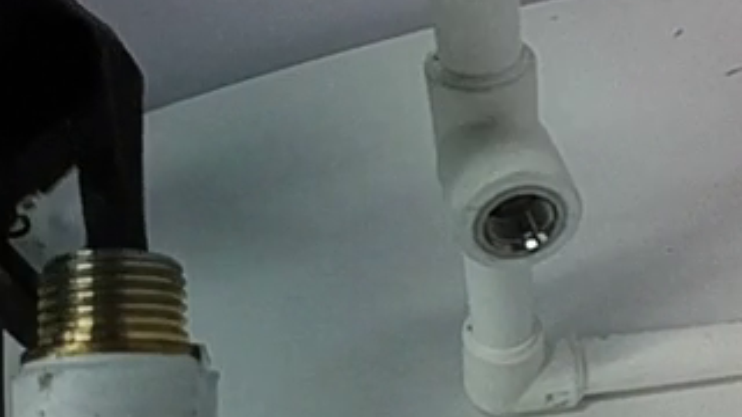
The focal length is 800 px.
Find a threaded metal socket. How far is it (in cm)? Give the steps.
Position in the image: (107, 302)
Edges: (38, 306), (186, 300)
Apparent size = √((186 - 38)² + (306 - 300)²) = 148 px
True size ≈ 2.0 cm
Distance from the camera = focal length · true size / apparent size = 800 · 2.0 / 148 = 10.8 cm
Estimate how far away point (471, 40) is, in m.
0.211
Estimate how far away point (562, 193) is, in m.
0.217
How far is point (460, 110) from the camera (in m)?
0.225
